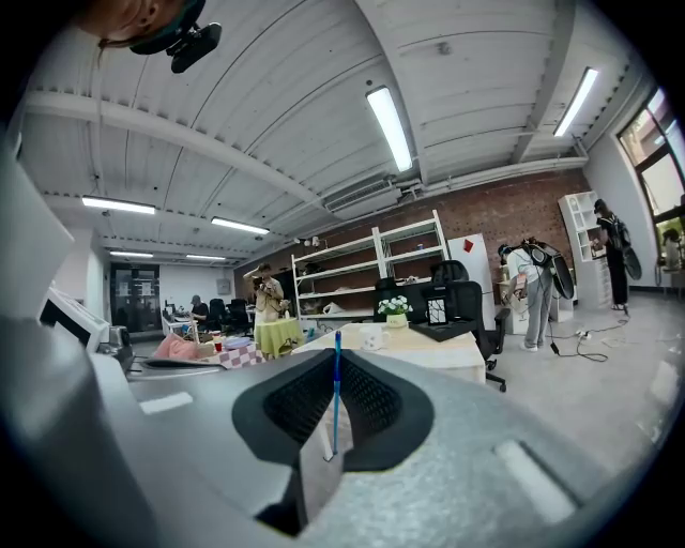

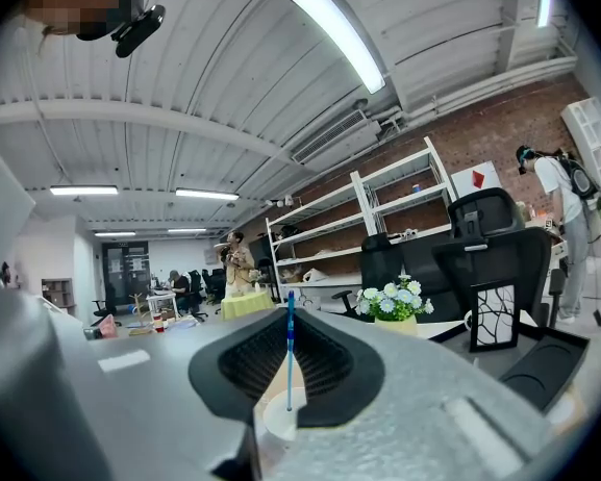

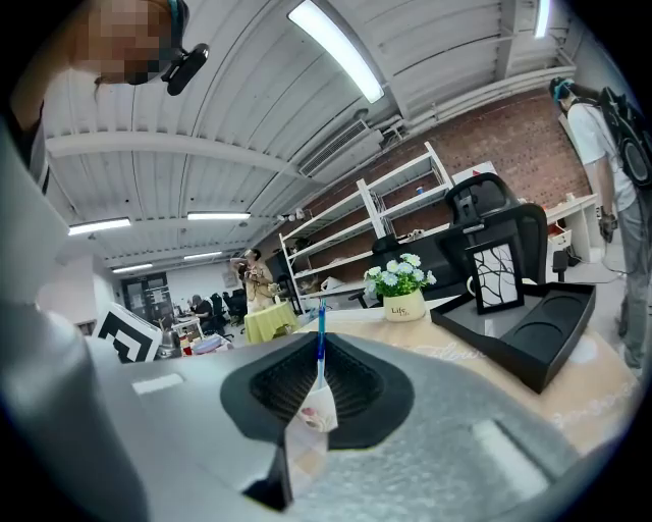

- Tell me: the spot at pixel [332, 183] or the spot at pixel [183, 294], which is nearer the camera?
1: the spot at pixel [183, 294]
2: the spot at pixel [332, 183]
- 2
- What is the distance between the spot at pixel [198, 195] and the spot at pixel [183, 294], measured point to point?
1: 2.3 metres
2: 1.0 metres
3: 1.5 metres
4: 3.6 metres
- 4
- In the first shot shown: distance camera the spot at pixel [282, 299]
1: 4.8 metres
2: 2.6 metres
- 2
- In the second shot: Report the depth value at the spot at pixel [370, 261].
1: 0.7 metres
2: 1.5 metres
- 2
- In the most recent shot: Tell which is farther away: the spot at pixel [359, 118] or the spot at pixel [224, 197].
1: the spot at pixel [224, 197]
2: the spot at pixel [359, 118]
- 1
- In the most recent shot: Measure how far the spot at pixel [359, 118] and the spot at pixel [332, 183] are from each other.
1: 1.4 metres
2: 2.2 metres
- 1
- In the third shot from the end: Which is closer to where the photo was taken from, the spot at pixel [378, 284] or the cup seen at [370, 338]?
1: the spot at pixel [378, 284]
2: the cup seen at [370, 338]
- 2
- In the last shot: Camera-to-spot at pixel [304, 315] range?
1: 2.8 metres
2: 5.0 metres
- 1
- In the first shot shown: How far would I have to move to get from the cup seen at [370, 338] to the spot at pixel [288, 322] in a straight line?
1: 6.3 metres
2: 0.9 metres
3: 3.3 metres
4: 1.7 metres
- 4
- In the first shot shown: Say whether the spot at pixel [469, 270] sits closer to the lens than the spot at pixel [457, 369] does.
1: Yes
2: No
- 2
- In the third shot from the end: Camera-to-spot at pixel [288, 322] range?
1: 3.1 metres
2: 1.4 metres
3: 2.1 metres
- 3
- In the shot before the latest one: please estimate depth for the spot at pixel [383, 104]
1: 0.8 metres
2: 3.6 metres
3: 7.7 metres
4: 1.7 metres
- 4
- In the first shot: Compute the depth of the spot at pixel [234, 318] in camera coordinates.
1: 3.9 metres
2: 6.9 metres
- 1
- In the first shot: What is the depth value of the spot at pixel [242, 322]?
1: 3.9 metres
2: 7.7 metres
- 1
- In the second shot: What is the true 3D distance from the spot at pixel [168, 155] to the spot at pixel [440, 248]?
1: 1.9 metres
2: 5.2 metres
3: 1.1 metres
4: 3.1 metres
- 4
